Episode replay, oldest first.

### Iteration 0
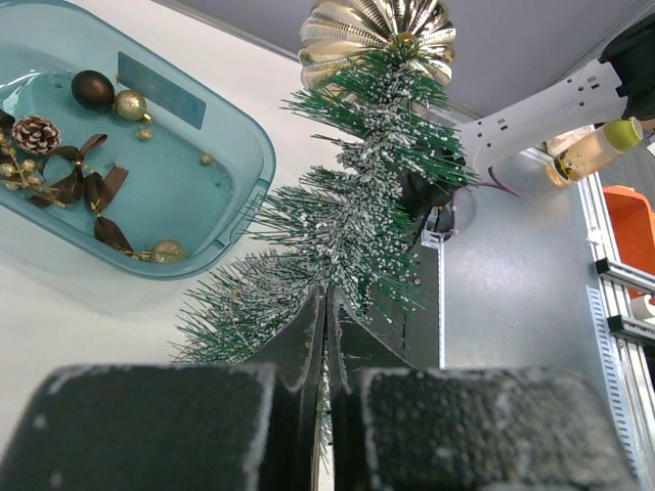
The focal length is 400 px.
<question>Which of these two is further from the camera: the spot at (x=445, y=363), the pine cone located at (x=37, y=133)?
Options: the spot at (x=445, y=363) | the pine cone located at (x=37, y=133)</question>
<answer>the spot at (x=445, y=363)</answer>
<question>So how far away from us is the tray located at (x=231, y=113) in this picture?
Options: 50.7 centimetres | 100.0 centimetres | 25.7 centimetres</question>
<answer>50.7 centimetres</answer>

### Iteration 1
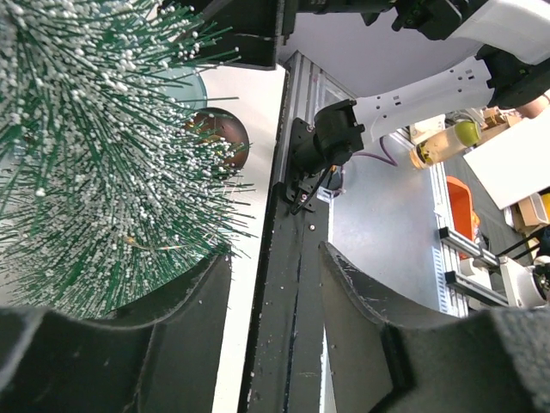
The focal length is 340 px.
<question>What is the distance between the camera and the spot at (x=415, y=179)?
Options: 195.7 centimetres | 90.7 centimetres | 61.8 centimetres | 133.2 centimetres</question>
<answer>90.7 centimetres</answer>
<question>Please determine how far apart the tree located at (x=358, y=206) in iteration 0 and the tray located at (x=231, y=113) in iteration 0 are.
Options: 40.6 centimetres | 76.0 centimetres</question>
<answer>40.6 centimetres</answer>
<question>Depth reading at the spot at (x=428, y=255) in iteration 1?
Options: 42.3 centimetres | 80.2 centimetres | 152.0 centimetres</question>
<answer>80.2 centimetres</answer>
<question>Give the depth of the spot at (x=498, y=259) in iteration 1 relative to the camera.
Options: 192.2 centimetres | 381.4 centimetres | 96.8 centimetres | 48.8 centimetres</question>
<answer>96.8 centimetres</answer>
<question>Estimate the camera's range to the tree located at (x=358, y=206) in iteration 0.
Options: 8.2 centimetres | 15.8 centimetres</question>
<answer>15.8 centimetres</answer>
